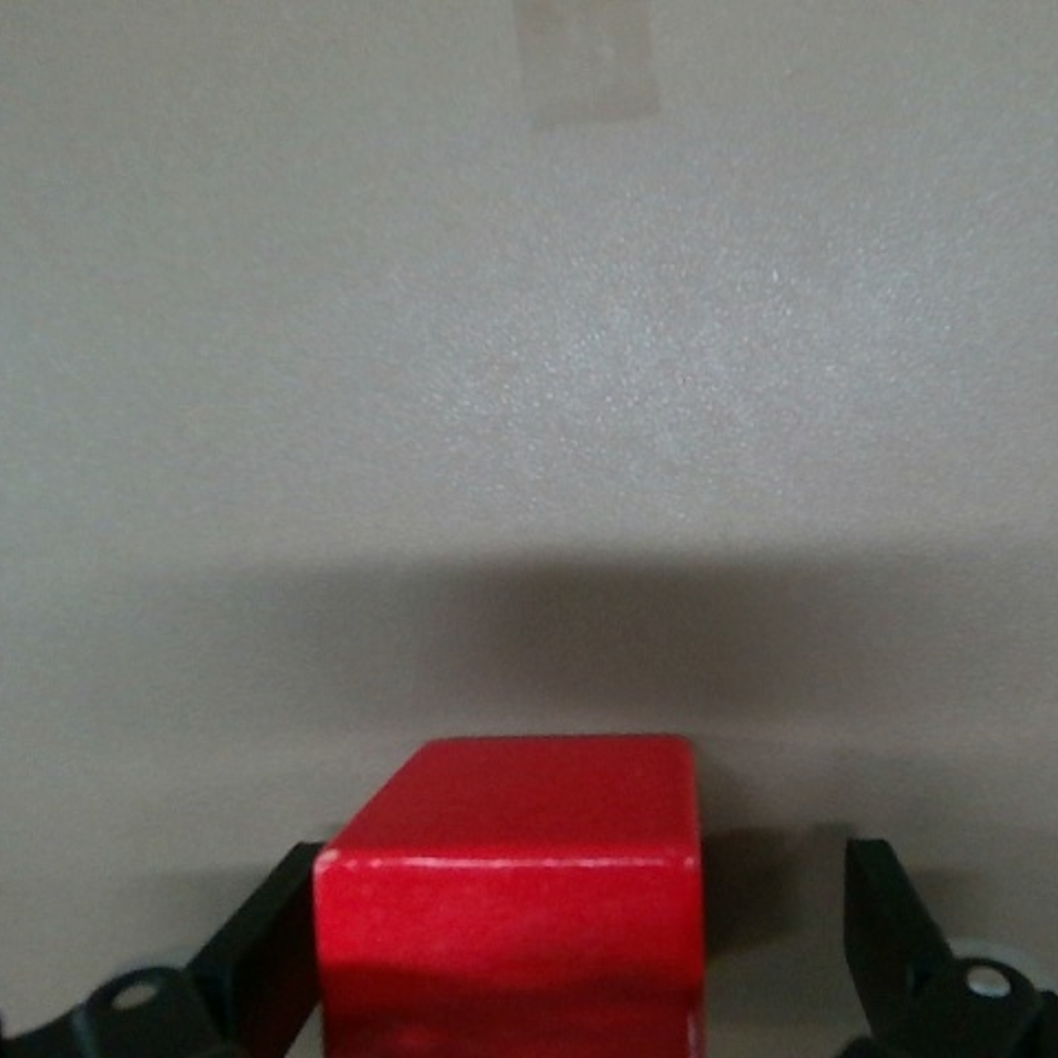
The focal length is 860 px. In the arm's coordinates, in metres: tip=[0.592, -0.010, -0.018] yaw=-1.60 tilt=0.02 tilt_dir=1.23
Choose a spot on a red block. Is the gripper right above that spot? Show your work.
Red block: pixel (521, 895)
Where the gripper would land: (594, 861)
Offset right in the picture ≈ -0.005 m
Offset up in the picture ≈ 0.021 m (as if seen from straight overhead; perspective puts the point's pixel below the landing spot)
Picture right, in the arm's axes = (cos(yaw), sin(yaw)) = (cos(-1.60), sin(-1.60)) = (-0.029, -1.000)
Picture up, in the arm's axes = (-sin(yaw), cos(yaw)) = (1.000, -0.029)
Move = offset right * picture right + offset up * picture up = -0.005 * (-0.029, -1.000) + 0.021 * (1.000, -0.029) = (0.021, 0.004) m
Goal = tip + move = (0.592, -0.010) + (0.021, 0.004) = (0.613, -0.006) m
Distance to move = sqrt(0.021^2 + 0.004^2) = 0.021 m
Lined up (within 0.02 m)? 0.021 >= 0.02, so no
